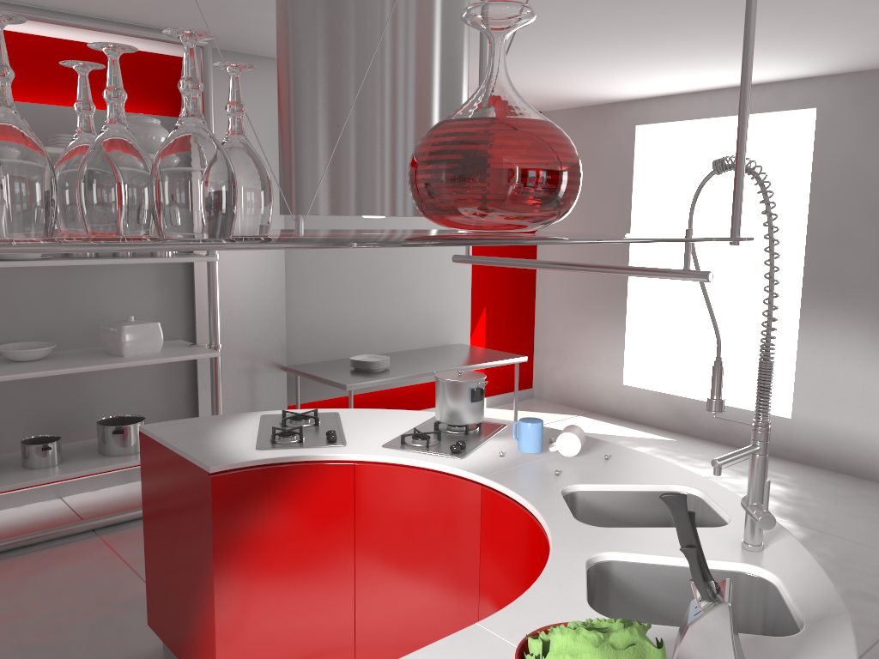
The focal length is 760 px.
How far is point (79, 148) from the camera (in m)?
0.625
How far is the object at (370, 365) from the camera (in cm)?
490.7
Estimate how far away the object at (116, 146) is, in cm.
58.6
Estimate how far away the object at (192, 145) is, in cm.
54.1
